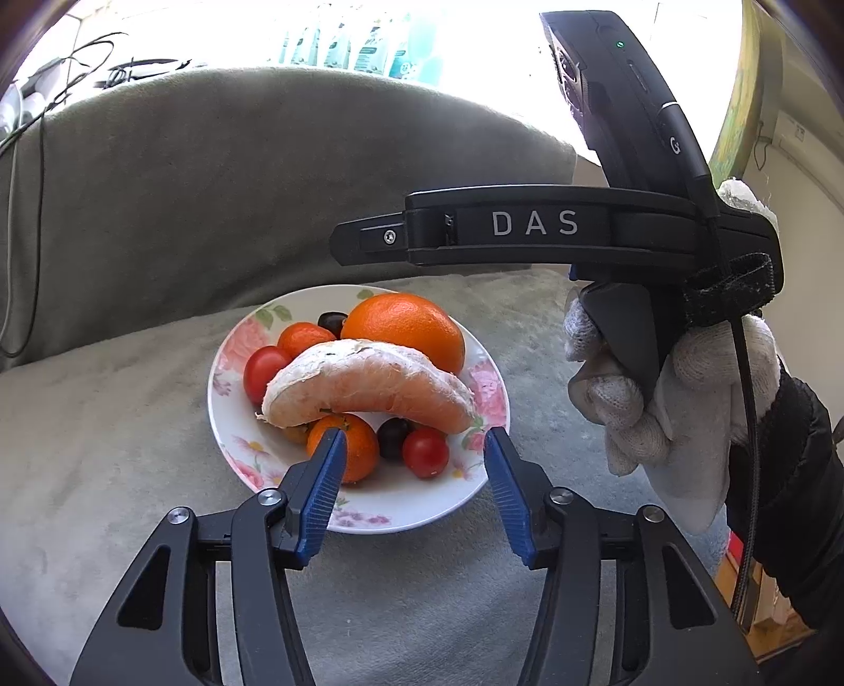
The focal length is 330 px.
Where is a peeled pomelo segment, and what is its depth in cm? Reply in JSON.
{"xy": [349, 374], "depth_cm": 14.2}
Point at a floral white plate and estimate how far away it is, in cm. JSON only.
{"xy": [391, 501], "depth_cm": 14.4}
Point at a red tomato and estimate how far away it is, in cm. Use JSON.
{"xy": [268, 360], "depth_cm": 16.0}
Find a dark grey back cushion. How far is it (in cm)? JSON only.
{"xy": [200, 191], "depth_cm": 17.8}
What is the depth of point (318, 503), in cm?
8.0
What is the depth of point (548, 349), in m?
0.300
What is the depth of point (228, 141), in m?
0.165
